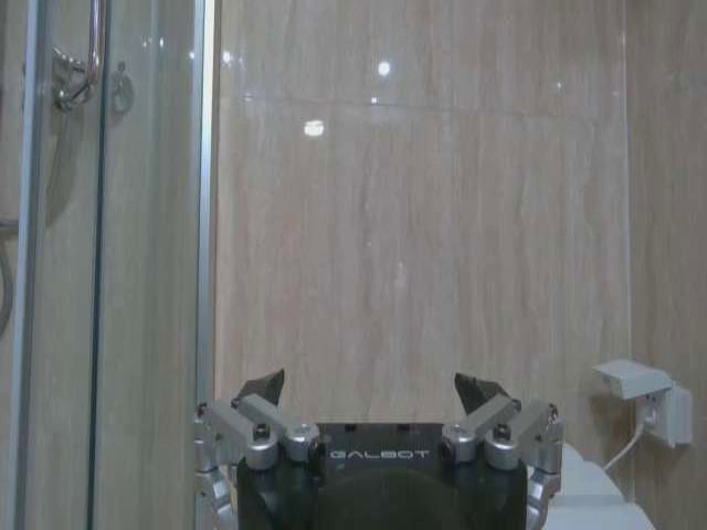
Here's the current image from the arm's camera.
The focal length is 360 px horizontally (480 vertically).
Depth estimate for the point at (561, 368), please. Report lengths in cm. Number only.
82.6
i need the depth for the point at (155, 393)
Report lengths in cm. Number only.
63.7
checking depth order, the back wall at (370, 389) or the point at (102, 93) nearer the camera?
point at (102, 93)
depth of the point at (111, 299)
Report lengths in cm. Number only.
48.3
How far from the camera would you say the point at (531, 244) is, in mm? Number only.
860
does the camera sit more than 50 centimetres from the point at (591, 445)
Yep
